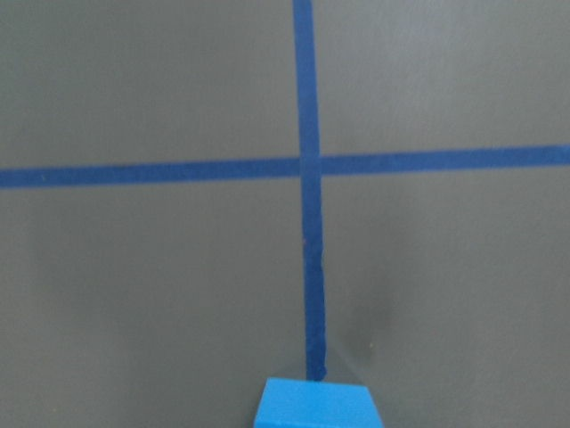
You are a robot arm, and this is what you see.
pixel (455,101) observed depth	0.20m
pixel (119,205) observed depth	0.21m
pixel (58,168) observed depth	0.21m
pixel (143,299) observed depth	0.20m
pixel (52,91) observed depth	0.21m
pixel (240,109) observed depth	0.21m
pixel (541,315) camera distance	0.19m
